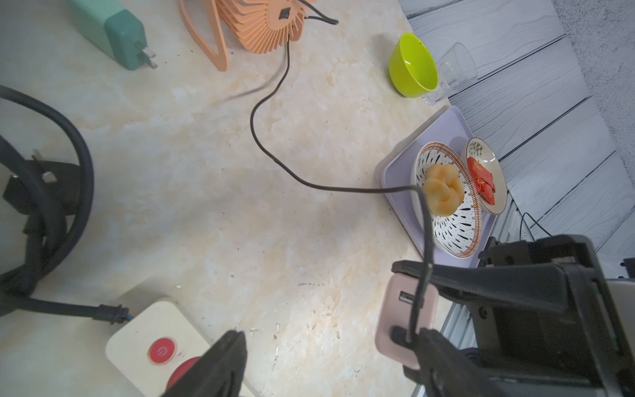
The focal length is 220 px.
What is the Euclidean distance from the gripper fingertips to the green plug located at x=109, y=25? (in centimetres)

26.4 cm

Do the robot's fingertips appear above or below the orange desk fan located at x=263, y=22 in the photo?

below

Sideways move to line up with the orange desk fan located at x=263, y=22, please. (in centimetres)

left by 5.9 cm

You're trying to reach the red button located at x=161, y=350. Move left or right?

left

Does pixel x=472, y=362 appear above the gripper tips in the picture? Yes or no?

no

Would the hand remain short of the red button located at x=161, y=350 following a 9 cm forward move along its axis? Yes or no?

no

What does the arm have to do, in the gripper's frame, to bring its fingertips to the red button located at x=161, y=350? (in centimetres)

left by 11.9 cm, down by 7.2 cm, forward by 3.9 cm

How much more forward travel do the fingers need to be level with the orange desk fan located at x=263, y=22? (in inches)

8.2 in

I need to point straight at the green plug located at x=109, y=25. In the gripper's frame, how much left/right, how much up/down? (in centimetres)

left by 16.9 cm, up by 12.9 cm

